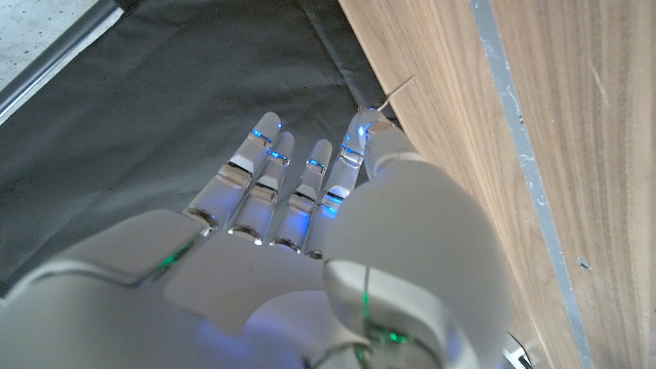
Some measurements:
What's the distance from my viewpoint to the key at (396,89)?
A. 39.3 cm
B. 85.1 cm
A
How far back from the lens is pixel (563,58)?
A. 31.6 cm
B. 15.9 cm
B
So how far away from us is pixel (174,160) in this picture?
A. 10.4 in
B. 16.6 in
B
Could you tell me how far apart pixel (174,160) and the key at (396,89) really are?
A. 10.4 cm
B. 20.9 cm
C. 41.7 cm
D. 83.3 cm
C
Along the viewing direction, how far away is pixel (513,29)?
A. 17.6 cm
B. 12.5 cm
A
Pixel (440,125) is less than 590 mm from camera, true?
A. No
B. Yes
B
